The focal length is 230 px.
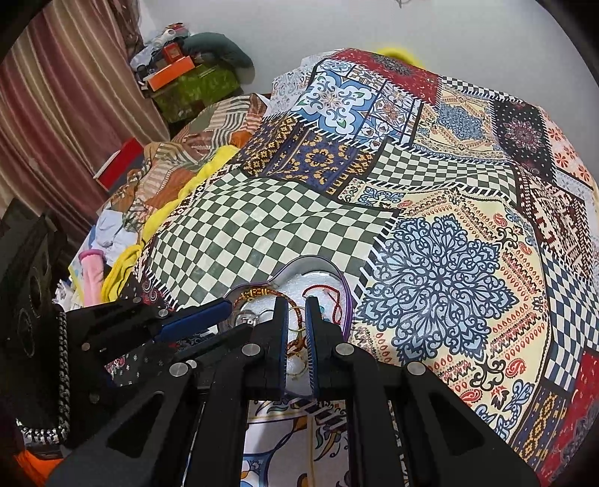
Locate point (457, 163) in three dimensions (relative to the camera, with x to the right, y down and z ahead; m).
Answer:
(0.240, -0.122, 0.255)

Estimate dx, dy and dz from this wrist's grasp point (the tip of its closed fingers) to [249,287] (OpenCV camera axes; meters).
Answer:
(-0.034, -0.005, 0.048)

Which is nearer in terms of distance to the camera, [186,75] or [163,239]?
[163,239]

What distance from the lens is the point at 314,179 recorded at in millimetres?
275

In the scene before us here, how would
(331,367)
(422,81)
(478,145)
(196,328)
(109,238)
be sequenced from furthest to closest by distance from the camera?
1. (109,238)
2. (422,81)
3. (478,145)
4. (196,328)
5. (331,367)

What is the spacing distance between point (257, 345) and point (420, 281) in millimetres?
138

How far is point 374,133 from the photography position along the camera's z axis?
315 millimetres

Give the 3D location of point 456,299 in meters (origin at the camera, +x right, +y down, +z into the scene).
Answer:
(0.124, 0.039, 0.139)

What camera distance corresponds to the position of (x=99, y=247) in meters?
0.571

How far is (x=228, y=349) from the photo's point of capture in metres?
0.121

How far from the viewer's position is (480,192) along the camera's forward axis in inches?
7.20

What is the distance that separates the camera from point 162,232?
286 millimetres

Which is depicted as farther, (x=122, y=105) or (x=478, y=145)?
(x=122, y=105)

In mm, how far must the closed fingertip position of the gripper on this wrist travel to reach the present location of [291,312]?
36

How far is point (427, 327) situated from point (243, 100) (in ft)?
3.045

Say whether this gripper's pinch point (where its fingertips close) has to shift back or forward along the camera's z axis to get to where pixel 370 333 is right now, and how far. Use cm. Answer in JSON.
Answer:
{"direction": "forward", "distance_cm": 2.8}

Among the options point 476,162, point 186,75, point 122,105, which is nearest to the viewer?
point 476,162

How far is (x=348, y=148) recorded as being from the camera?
315mm

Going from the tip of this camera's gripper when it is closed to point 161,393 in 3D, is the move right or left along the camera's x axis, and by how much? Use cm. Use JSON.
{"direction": "left", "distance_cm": 4.2}

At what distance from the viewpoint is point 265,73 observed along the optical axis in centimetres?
119.1

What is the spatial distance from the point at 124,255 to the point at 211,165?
32.4 centimetres

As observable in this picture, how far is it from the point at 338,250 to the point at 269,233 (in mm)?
70

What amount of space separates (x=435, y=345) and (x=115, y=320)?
0.218 meters

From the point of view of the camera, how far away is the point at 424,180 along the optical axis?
9.67 inches

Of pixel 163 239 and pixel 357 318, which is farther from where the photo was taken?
pixel 163 239

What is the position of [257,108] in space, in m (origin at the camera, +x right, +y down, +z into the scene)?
(-0.126, -0.514, 0.736)

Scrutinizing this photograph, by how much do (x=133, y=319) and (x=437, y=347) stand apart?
0.205m
